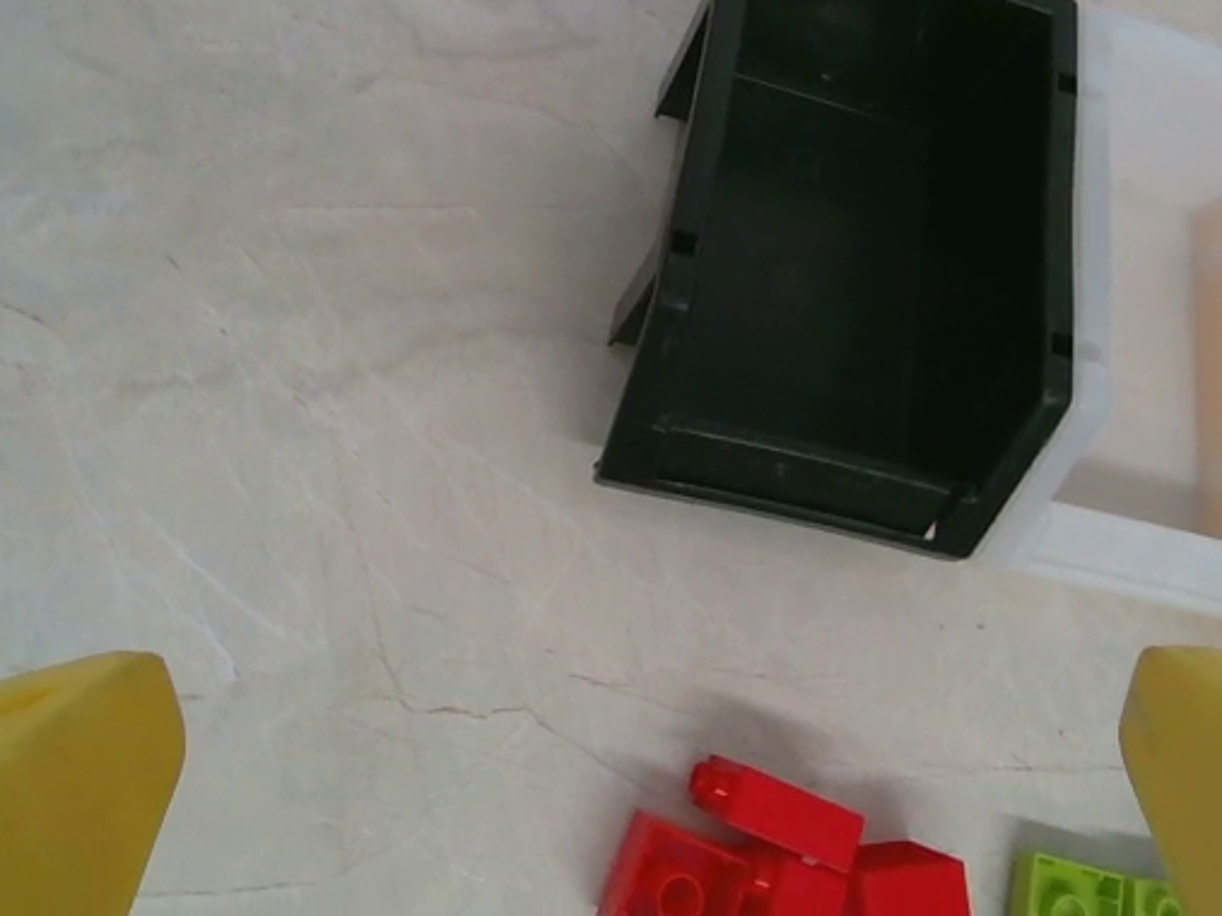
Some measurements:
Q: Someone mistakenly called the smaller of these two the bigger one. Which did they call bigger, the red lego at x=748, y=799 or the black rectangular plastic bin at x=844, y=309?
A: the red lego
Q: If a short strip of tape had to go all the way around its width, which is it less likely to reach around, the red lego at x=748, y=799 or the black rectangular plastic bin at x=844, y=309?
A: the black rectangular plastic bin
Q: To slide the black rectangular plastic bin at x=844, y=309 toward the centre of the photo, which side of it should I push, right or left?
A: right
